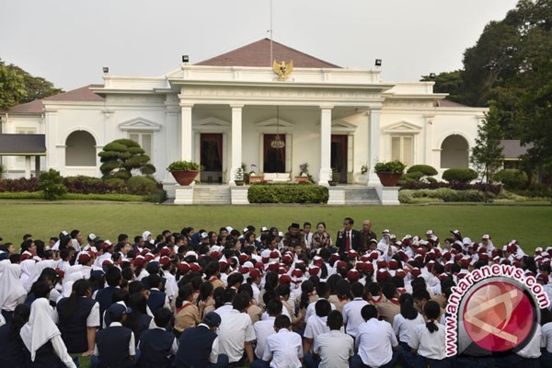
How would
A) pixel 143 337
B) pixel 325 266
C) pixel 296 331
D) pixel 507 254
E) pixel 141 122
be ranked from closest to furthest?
pixel 143 337
pixel 296 331
pixel 325 266
pixel 507 254
pixel 141 122

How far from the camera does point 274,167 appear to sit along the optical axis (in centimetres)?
3291

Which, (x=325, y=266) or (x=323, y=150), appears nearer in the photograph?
(x=325, y=266)

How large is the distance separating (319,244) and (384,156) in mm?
21227

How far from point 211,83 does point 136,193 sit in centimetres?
649

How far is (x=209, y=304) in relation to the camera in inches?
295

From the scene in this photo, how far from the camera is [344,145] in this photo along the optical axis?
109 feet

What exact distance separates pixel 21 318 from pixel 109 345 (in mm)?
931

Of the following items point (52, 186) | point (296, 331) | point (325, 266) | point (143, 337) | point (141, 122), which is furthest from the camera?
point (141, 122)

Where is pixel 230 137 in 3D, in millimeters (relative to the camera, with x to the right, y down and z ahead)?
(-2511, -2562, 32438)

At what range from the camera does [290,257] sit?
9.89 metres

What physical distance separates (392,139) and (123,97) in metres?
15.2

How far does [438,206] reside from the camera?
2553cm

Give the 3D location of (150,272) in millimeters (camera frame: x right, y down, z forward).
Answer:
(-1812, 1275, 8430)

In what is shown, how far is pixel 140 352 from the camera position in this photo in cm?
624

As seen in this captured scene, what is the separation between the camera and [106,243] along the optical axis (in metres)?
11.0

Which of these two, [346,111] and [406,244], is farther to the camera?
[346,111]

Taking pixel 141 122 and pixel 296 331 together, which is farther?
pixel 141 122

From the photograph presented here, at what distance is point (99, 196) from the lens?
87.3ft

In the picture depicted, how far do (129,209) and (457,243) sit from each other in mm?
14308

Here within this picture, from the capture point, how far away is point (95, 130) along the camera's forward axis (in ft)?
105

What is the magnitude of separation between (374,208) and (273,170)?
9.24 meters

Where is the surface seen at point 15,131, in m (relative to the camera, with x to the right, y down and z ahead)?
(-17.18, -3.47, 38.59)
